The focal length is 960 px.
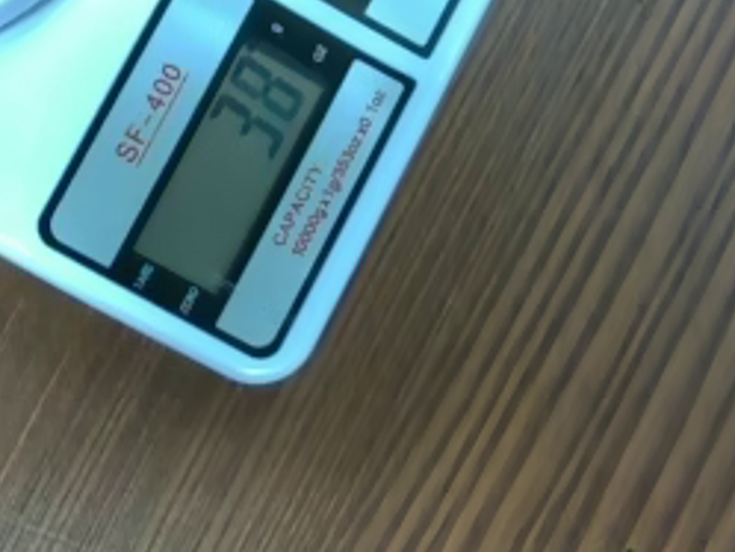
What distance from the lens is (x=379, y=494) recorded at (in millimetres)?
218

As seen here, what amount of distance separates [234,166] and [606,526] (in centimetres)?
11.6

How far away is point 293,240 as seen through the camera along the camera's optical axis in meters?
0.20

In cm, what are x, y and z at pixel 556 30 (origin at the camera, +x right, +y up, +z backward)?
(4.2, 5.7, -23.6)

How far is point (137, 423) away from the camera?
20.8cm

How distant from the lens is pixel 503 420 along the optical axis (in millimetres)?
226

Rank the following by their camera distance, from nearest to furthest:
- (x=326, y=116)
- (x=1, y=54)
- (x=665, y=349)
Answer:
(x=1, y=54) < (x=326, y=116) < (x=665, y=349)

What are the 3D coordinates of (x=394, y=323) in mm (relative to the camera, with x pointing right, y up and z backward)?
(5, -11, -222)

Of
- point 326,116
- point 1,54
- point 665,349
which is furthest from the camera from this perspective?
point 665,349

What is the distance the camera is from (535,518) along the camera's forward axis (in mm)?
225

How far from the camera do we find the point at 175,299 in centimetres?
19.2

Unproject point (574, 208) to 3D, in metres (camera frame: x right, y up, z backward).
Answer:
(0.045, 0.016, -0.233)

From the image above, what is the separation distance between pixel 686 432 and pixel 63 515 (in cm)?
14.1

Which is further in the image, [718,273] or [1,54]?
[718,273]

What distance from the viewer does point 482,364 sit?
22.6 cm

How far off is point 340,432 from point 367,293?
0.104ft

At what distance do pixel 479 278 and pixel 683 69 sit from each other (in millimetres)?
70

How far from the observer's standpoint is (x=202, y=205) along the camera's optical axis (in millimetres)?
195

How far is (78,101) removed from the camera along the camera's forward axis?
0.19 metres

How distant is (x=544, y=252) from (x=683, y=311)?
3.4 cm

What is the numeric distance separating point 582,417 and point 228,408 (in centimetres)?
8.0

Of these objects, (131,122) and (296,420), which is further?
(296,420)
